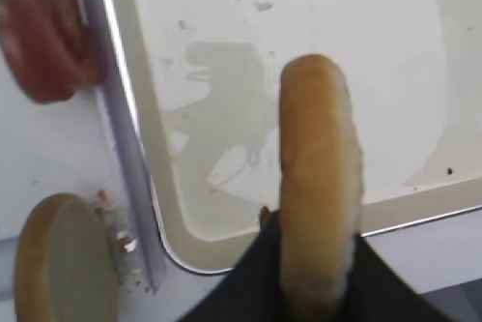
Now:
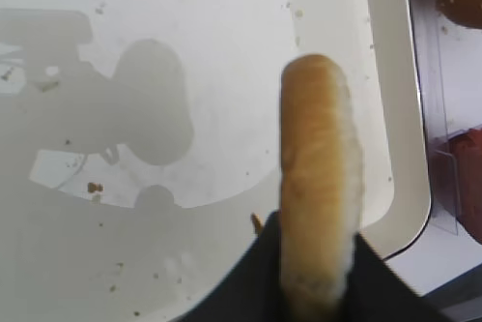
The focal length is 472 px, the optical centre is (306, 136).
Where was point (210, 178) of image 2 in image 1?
[370, 97]
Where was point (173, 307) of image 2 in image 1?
hidden
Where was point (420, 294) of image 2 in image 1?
out of view
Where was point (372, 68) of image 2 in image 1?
out of view
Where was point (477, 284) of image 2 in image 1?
out of view
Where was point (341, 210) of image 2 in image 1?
moved
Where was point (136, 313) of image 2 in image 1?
hidden
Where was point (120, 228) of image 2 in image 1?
hidden
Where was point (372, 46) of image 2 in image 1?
out of view
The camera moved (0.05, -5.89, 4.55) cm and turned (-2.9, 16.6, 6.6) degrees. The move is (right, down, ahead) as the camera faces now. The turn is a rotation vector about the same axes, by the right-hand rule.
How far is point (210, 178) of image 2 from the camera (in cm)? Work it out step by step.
Match in image 1: (370, 97)
Lens distortion: small
Corrected for the turn = (370, 97) rotated by (2.9, -16.6, -6.6) degrees = (226, 73)
Parallax in y = 73 - 178 = -105 px
Pixels from centre = 73 - 136 = -63 px
Depth = (focal length × move down - pixels from centre × move ahead) / parallax = (472 × (-5.89) - (-63) × 4.55) / (-105) = (-2780.08 - (-286.65)) / (-105) = -2493.43 / (-105) = 23.7 cm
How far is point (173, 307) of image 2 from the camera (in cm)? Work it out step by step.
Match in image 1: hidden, so can't triangulate
Depth by eye ≈ 24.4 cm
